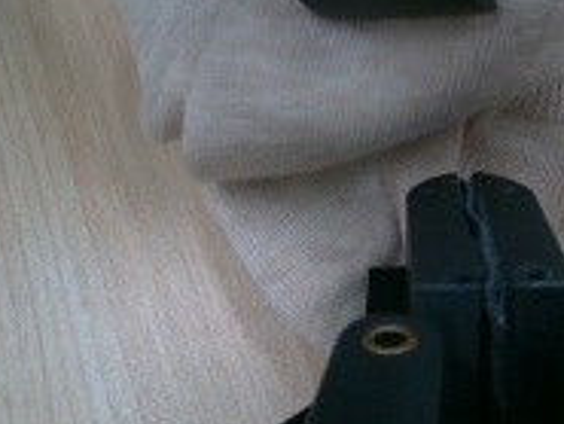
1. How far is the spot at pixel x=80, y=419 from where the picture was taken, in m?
Approximately 0.114 metres.
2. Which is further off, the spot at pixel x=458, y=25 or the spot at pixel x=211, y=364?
The spot at pixel x=211, y=364, I'd say.
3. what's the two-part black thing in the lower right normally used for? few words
gripping and picking things up
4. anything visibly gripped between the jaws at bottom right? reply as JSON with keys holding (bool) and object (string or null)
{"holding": false, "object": null}
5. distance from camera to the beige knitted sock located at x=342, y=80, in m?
Roughly 0.086 metres from the viewpoint.
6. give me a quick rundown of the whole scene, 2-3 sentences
A folded piece of beige ribbed fabric lies on a light wood-grain surface. Black gripper jaws come in from the lower right, next to a black part with a brass-coloured ring. Part of another black object shows at the top edge, but it's cut off so I can't tell what it is.
